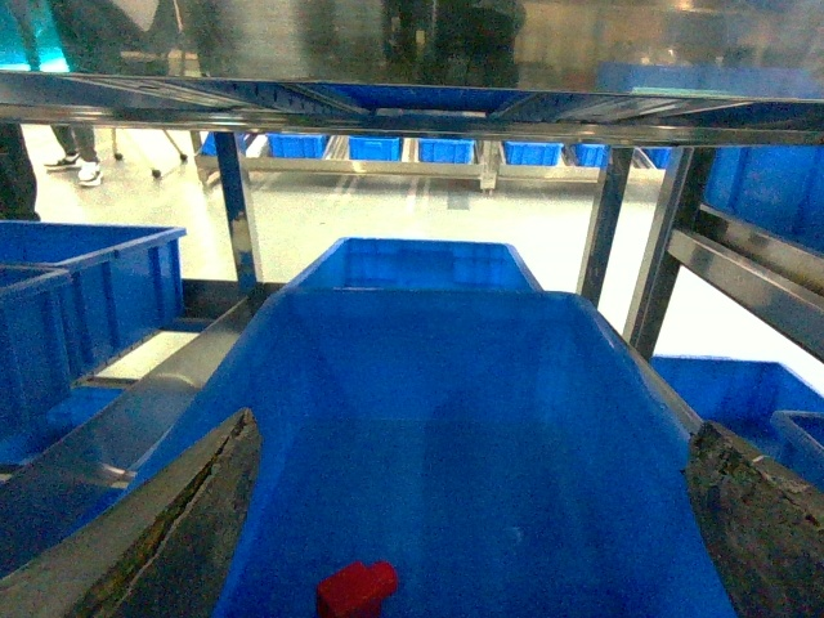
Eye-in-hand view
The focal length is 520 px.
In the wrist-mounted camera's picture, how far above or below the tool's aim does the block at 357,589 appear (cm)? 28.6 cm down
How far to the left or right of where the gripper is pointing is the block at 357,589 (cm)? 5.6 cm to the left
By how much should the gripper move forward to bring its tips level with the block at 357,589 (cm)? 15.0 cm
